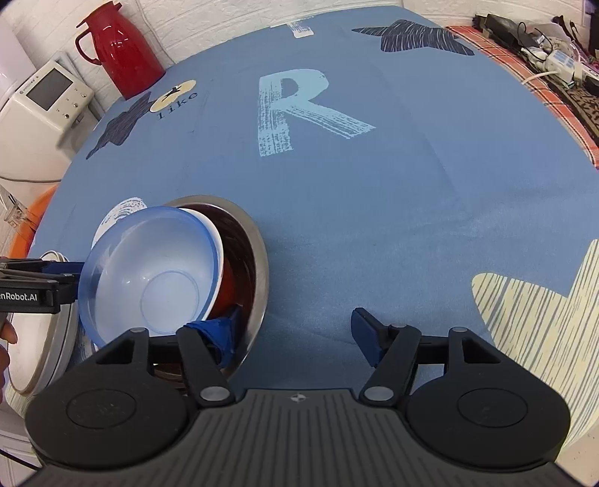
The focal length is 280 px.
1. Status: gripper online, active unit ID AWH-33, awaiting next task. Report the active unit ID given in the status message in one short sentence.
The active unit ID is AWH-33.
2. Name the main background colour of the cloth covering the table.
Blue
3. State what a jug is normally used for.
Holding and pouring liquids
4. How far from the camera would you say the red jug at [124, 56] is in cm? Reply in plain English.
It's about 48.8 cm away.
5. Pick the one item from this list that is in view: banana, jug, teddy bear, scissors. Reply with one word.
Jug
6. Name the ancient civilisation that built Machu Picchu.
The Inca
